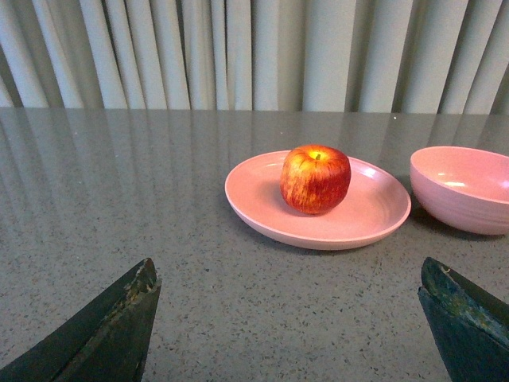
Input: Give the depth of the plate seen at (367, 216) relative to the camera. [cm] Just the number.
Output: 33.2
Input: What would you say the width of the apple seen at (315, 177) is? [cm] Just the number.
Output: 6.7
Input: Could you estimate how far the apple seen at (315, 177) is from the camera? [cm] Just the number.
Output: 29.5
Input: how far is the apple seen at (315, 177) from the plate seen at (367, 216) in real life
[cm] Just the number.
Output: 8.2
